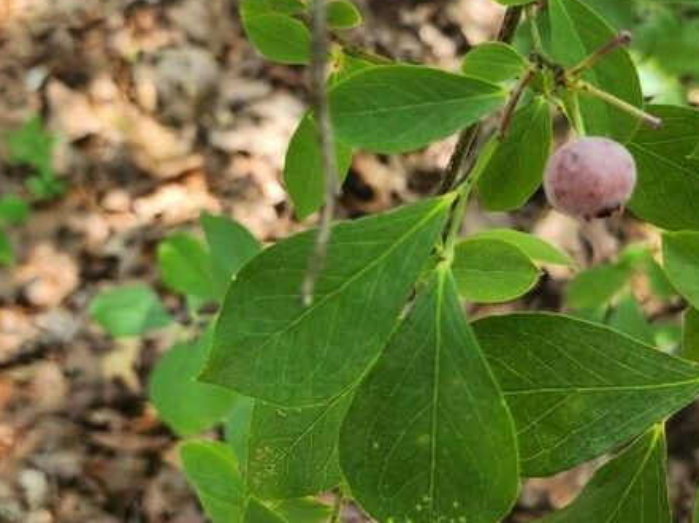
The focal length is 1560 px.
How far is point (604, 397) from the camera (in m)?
0.240
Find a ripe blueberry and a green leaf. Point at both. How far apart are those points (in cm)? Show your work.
Ripe blueberry: pixel (590, 178), depth ~ 22.3 cm
Green leaf: pixel (431, 433), depth ~ 21.1 cm
Gap across the image ~ 4.2 cm
Depth gap = 22.3 - 21.1 = 1.2 cm
Total distance = sqrt(gap across the image**2 + depth gap**2) = sqrt(4.2**2 + 1.2**2) = 4.4 cm
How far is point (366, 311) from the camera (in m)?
0.211
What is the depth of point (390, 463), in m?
0.213
